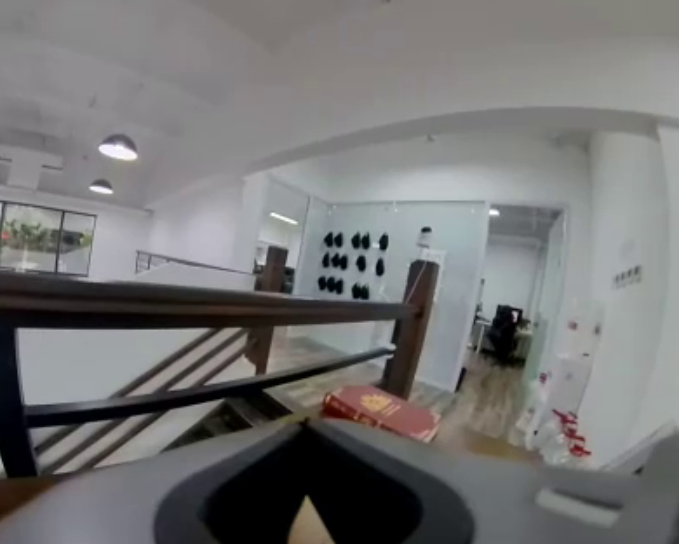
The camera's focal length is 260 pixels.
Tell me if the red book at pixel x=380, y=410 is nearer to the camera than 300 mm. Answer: Nope
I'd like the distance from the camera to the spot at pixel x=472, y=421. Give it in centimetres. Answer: Maybe 221.4 cm.
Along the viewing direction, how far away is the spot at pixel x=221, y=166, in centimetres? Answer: Looks like 285.0 cm.
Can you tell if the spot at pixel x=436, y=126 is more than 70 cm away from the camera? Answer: Yep
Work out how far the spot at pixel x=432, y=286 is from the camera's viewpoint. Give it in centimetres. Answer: Approximately 153.3 cm.
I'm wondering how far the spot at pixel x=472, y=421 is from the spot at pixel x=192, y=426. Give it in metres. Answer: Best guess: 2.539 m.
